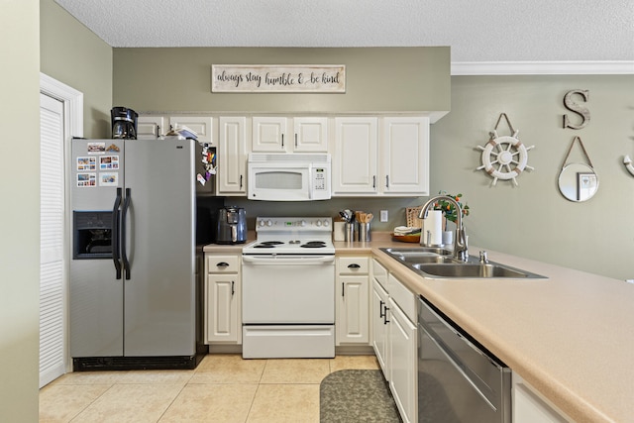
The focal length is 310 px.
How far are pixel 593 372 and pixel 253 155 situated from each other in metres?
2.58

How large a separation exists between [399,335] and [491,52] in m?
2.73

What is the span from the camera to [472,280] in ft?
4.21

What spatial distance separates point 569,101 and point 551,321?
10.6ft

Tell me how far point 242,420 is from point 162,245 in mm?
1290

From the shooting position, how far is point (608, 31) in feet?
8.23

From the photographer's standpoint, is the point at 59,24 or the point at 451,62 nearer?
the point at 59,24

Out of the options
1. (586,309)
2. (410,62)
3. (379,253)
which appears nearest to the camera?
(586,309)

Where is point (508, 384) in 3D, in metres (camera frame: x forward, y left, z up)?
(0.74, -0.46, -0.42)

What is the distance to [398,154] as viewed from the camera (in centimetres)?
279

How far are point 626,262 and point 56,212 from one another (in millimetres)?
5052

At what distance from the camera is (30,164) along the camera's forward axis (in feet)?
3.48

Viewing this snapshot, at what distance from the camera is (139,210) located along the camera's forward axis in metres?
2.25

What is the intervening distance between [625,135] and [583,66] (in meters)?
0.80

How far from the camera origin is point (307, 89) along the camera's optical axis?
276cm

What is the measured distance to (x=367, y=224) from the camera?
9.73 feet

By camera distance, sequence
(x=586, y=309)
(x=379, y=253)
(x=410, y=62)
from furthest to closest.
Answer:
(x=410, y=62) > (x=379, y=253) > (x=586, y=309)

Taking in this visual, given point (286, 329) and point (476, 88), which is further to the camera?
point (476, 88)

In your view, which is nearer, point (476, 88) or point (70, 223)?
point (70, 223)

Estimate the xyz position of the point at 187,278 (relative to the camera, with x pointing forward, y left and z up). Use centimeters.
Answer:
(229, 97, -50)

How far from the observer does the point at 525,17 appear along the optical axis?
2344 mm

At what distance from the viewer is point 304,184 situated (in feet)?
9.04

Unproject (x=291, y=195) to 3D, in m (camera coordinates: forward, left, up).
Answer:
(2.78, 0.23, 0.14)
